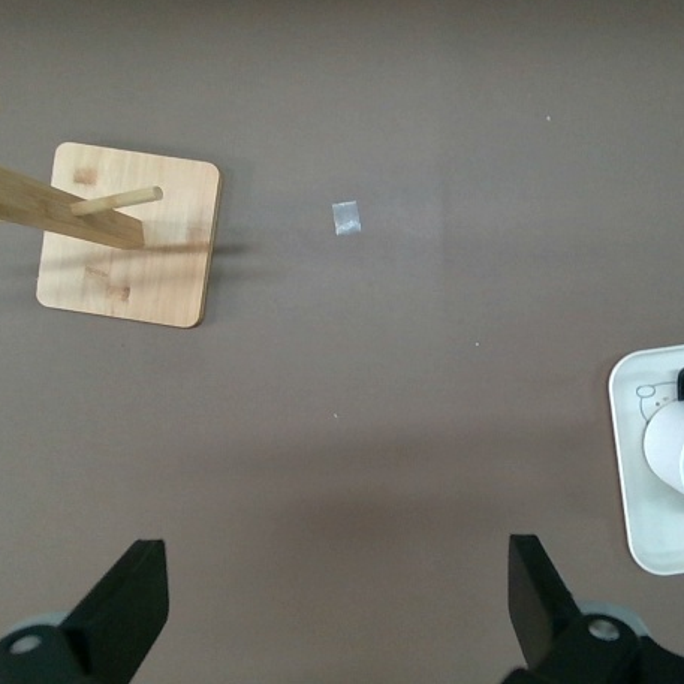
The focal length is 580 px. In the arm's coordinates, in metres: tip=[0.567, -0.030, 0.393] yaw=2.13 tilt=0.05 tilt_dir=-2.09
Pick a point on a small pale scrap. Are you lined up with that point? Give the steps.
Small pale scrap: pixel (344, 211)
Spot straight below the gripper: (378, 377)
Error right in the image ~ -0.029 m
Error up in the image ~ 0.162 m
Image right, in the arm's axes = (cos(yaw), sin(yaw)) = (cos(2.13), sin(2.13)) = (-0.531, 0.848)
Image up, in the arm's axes = (-sin(yaw), cos(yaw)) = (-0.848, -0.531)
Move = error right * image right + error up * image up = -0.029 * (-0.531, 0.848) + 0.162 * (-0.848, -0.531) = (-0.122, -0.111) m
New position = tip + move = (0.567, -0.030) + (-0.122, -0.111) = (0.445, -0.141) m
Distance to move = sqrt((-0.122)**2 + (-0.111)**2) = 0.165 m
Lined up (within 0.02 m)? 0.165 >= 0.02, so no
